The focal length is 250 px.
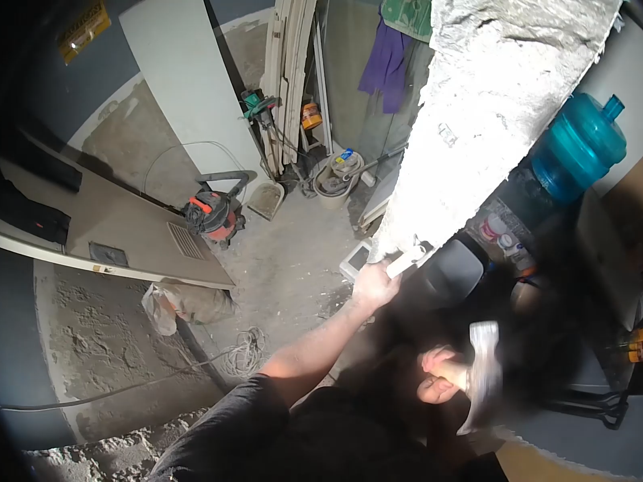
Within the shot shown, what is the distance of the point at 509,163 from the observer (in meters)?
0.20

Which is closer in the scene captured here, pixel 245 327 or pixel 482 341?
pixel 482 341

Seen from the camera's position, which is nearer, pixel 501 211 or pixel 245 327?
pixel 501 211

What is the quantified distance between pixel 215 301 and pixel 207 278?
0.18 meters

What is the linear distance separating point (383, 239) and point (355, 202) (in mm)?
1271

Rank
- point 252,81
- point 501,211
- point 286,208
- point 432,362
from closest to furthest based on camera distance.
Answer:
point 432,362 → point 501,211 → point 252,81 → point 286,208

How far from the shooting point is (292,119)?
166.4cm

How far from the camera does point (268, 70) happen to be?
4.220 feet

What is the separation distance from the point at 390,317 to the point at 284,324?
672mm

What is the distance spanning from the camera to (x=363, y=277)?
1.561 feet

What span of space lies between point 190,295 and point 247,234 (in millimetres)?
743

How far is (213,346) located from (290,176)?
1417 millimetres

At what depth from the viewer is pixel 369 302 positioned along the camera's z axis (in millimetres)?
453

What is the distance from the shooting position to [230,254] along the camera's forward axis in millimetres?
1728

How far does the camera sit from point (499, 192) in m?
0.60

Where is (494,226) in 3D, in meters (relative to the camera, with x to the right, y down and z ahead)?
(1.018, -0.103, 1.206)

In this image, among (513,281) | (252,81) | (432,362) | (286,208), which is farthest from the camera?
(286,208)

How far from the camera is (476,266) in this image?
1075 mm

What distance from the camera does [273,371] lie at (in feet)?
1.16

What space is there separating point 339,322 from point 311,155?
1806 millimetres

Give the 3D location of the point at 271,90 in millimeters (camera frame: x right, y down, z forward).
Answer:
(-349, -976, 1368)

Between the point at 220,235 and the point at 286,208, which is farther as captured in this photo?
the point at 286,208

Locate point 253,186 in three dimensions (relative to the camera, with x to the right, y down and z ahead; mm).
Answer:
(-549, -442, 1905)
